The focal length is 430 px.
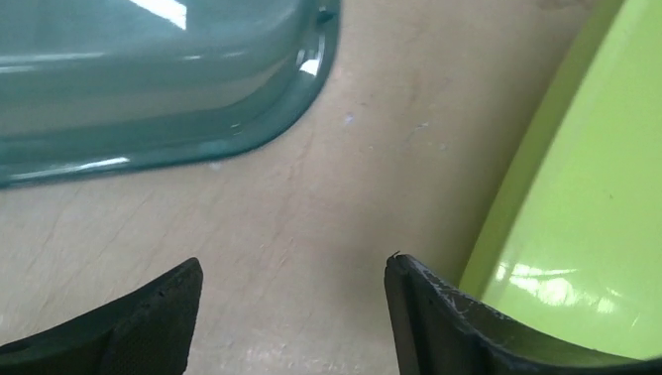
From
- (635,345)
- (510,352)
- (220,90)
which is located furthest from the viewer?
(635,345)

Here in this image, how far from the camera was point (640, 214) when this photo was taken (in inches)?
9.68

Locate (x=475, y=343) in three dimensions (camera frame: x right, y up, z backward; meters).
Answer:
(0.025, -0.027, -0.074)

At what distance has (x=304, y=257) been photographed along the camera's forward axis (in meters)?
0.255

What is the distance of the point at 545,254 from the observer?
225mm

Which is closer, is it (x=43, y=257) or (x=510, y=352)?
(x=510, y=352)

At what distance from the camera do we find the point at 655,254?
25.0 centimetres

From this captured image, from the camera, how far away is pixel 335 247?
10.33 inches

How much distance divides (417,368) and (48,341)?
8.5cm

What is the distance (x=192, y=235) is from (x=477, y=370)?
7.45 inches

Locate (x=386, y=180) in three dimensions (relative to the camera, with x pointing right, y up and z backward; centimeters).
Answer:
(3.5, 0.5, -27.5)

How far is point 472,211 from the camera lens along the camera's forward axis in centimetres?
29.9

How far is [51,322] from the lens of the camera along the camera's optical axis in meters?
0.207

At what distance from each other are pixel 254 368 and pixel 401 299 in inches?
5.96

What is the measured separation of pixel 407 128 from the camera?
281mm

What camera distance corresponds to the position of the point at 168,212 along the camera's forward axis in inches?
8.98

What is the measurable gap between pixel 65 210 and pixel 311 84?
0.488 feet

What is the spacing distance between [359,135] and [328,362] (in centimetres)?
14.2

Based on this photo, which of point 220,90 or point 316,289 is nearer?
point 220,90

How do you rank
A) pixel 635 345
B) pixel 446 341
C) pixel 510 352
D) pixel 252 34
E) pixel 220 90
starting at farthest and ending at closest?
pixel 635 345 > pixel 220 90 > pixel 252 34 > pixel 446 341 > pixel 510 352

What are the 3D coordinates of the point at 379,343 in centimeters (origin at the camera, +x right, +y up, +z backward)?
(3.1, -10.1, -27.3)

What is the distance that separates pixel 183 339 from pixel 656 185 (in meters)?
0.270

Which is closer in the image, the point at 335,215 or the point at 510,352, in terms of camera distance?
the point at 510,352
